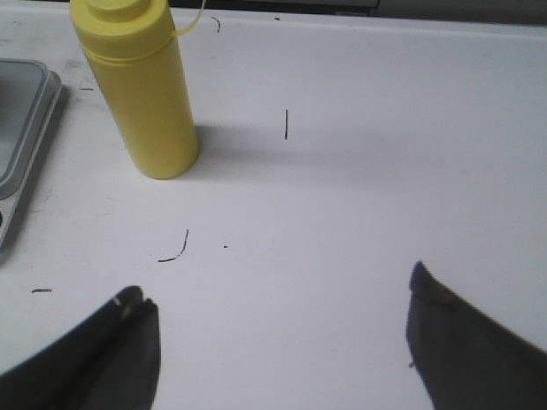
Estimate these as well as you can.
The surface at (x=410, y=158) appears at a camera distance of 42.7 centimeters.
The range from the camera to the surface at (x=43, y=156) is 40.8 centimeters.
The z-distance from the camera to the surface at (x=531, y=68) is 49.1 centimeters.
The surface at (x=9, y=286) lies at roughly 35.0 centimeters from the camera.
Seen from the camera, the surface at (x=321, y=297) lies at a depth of 35.7 centimeters.
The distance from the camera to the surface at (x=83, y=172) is 40.2 centimeters.
